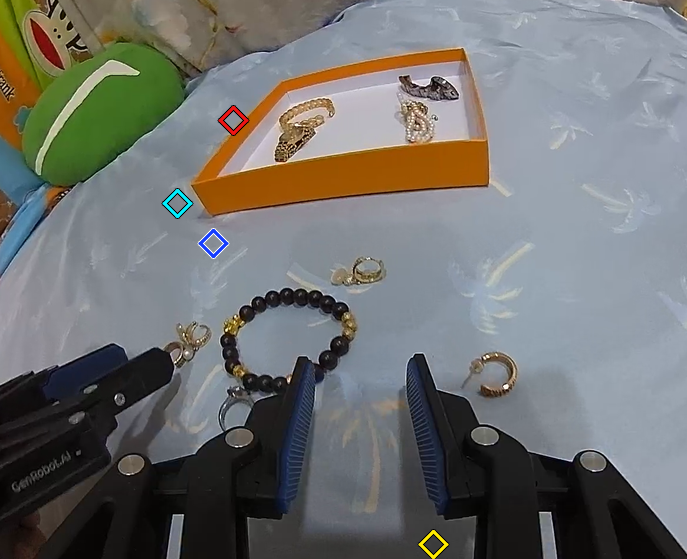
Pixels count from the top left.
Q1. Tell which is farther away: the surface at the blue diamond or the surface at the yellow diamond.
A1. The surface at the blue diamond

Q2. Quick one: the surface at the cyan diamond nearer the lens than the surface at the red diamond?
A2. Yes

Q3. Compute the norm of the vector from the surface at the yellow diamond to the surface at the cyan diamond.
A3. Approx. 0.321m

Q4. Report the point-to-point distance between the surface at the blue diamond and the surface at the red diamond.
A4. Approx. 0.238m

